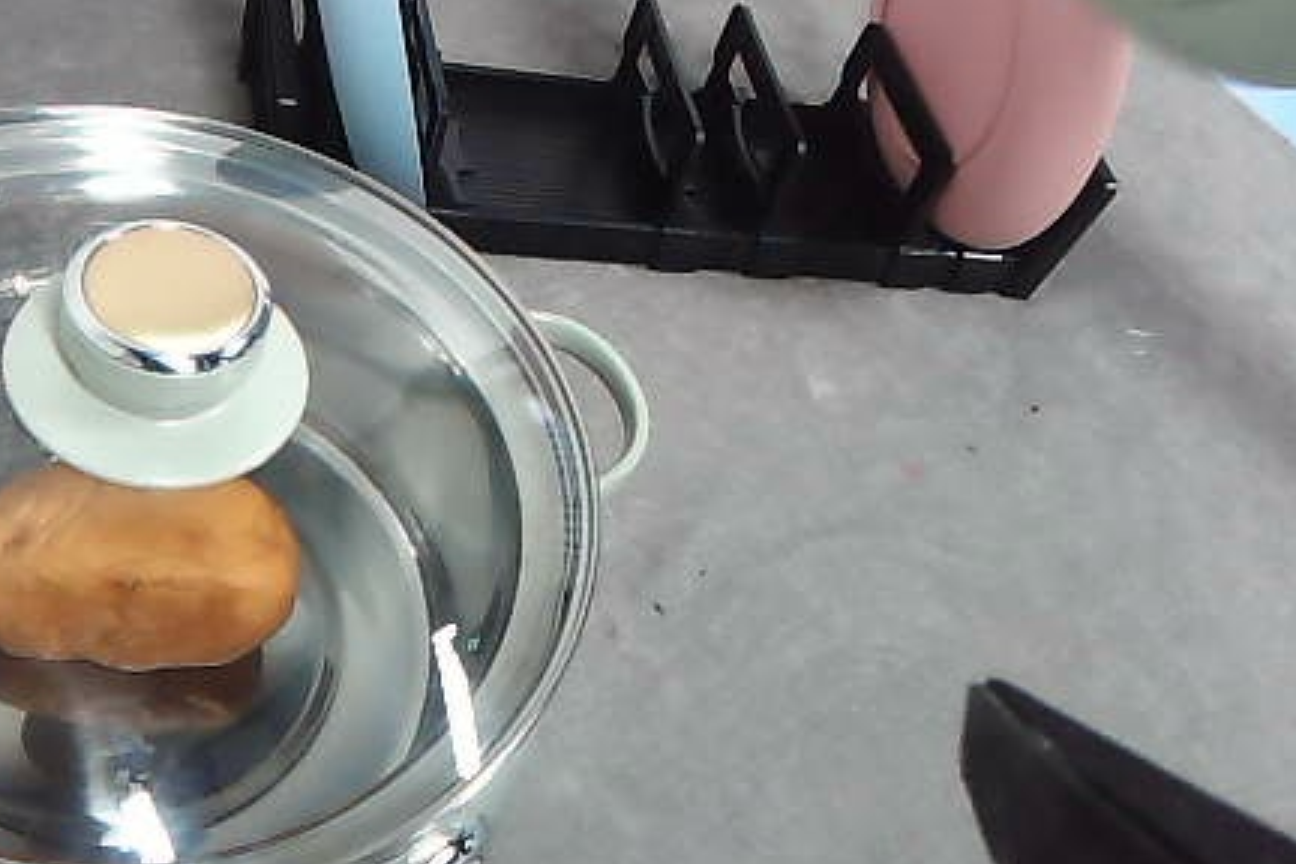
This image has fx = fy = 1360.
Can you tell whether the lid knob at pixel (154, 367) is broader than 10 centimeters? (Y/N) N
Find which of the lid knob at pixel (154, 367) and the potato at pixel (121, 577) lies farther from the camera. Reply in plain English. It's the potato.
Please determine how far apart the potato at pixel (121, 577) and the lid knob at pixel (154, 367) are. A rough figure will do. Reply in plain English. The distance is about 9 centimeters.
